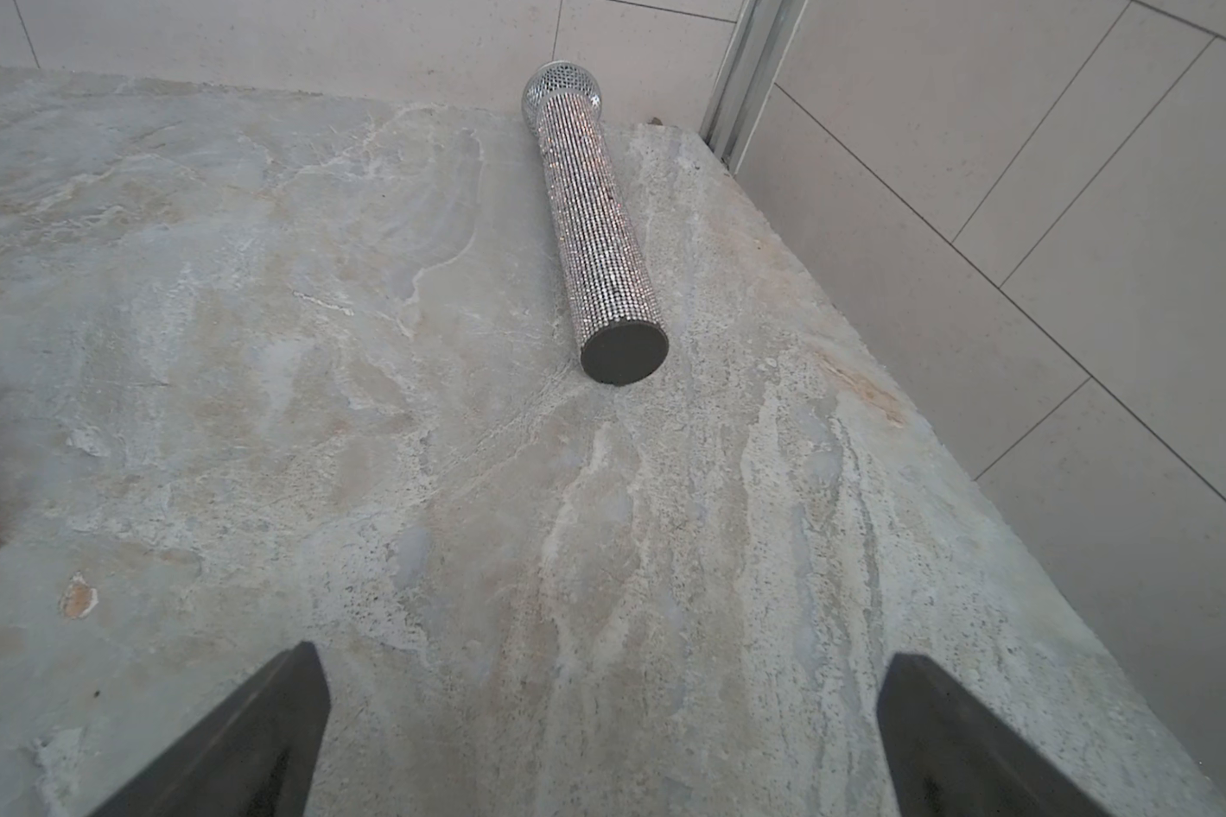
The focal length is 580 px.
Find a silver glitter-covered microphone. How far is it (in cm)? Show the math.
Pixel: (604, 220)
Edges: (555, 231), (628, 215)
Size in pixels = √((628 - 555)² + (231 - 215)²) = 75 px
Real size ≈ 3.7 cm
Distance = focal length × real size / size in pixels = 580 × 3.7 / 75 = 28.6 cm
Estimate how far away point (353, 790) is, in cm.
14.4
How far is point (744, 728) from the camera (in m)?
0.175
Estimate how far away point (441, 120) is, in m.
0.384
